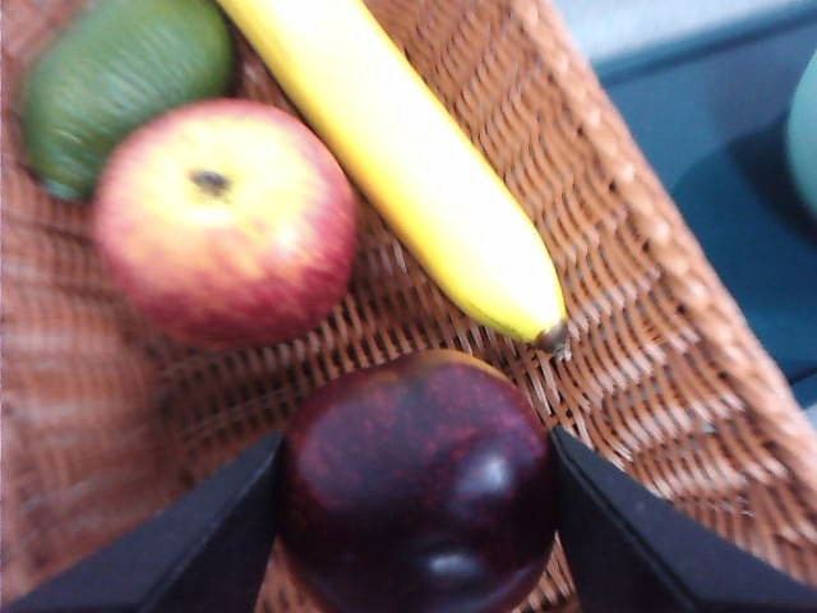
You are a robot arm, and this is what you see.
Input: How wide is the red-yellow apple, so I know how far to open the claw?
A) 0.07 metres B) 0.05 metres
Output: A
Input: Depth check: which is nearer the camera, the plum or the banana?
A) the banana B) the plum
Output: B
